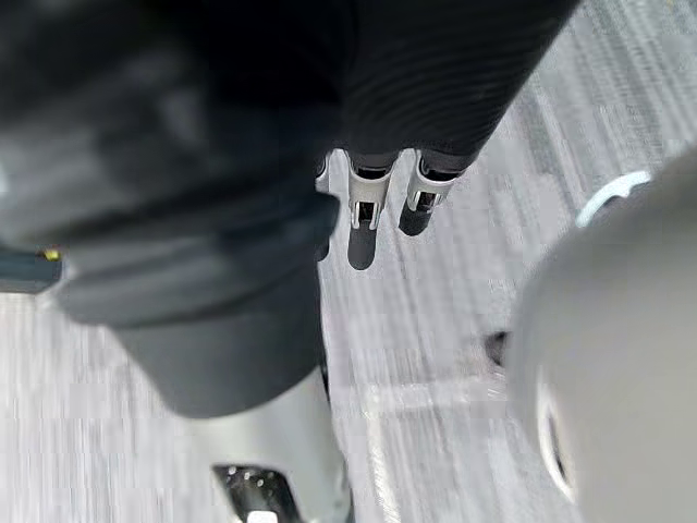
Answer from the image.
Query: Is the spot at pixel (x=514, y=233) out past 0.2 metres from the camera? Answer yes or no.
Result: Yes.
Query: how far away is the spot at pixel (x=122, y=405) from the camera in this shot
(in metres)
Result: 0.917
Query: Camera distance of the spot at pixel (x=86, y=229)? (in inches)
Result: 1.6
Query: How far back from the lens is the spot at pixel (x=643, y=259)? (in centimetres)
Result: 12.2
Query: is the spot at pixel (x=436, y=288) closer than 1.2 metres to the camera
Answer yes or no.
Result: Yes.
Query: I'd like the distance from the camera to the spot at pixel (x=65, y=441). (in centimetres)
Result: 106.2
